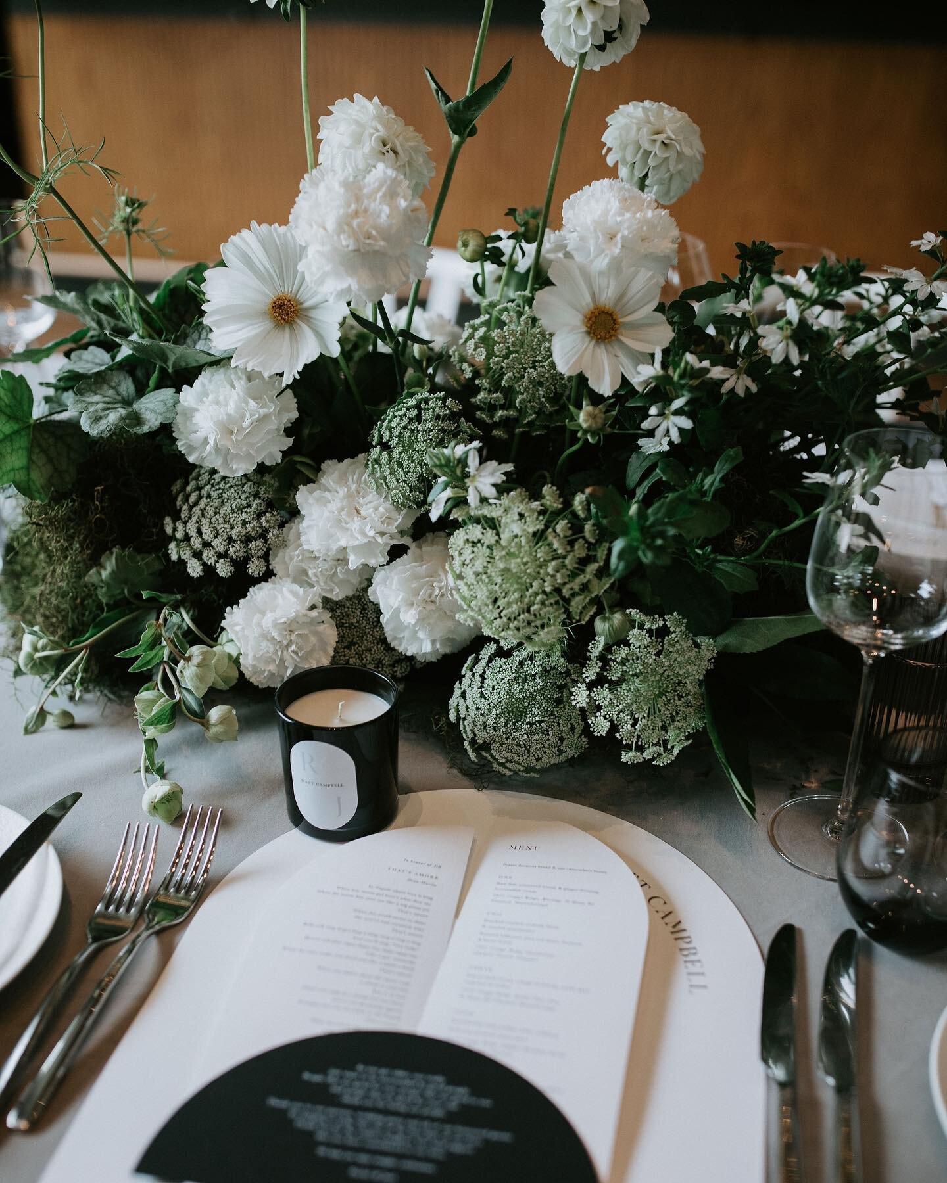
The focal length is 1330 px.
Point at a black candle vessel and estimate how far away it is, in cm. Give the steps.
Pixel: (339, 751)
Endpoints: (333, 666), (344, 841)
Span in the image = sqrt((344 - 333)**2 + (841 - 666)**2) = 175 px
Physical span ~ 9.3 cm
Depth = focal length * physical span / span in the image = 1330 * 9.3 / 175 = 70.7 cm
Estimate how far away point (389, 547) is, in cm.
78.7
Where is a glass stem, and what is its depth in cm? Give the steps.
Pixel: (856, 744)
Endpoints: (837, 839), (873, 650)
Span in the image = sqrt((873 - 837)**2 + (839 - 650)**2) = 192 px
Physical span ~ 10.5 cm
Depth = focal length * physical span / span in the image = 1330 * 10.5 / 192 = 72.7 cm
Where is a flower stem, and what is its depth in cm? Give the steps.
Pixel: (556, 171)
Endpoints: (529, 292), (581, 53)
Span in the image = sqrt((581 - 529)**2 + (292 - 53)**2) = 245 px
Physical span ~ 13.3 cm
Depth = focal length * physical span / span in the image = 1330 * 13.3 / 245 = 72.2 cm
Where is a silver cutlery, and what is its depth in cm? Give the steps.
Pixel: (156, 921)
Endpoints: (14, 1129), (218, 810)
Span in the image = sqrt((218 - 14)**2 + (1129 - 810)**2) = 379 px
Physical span ~ 18.6 cm
Depth = focal length * physical span / span in the image = 1330 * 18.6 / 379 = 65.3 cm
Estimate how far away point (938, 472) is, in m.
0.636
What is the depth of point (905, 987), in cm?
63.3
